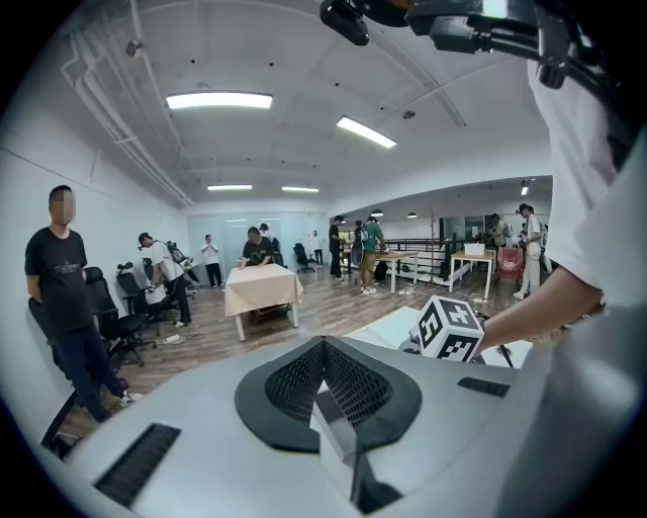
Between the spot at pixel 441,314 and the spot at pixel 211,200, the one that lies farther from the camera is the spot at pixel 211,200.
Of the spot at pixel 242,290 and the spot at pixel 313,193, the one sitting further away is the spot at pixel 313,193.
Of the spot at pixel 413,278 and the spot at pixel 296,330, the camera is farther from the spot at pixel 413,278.
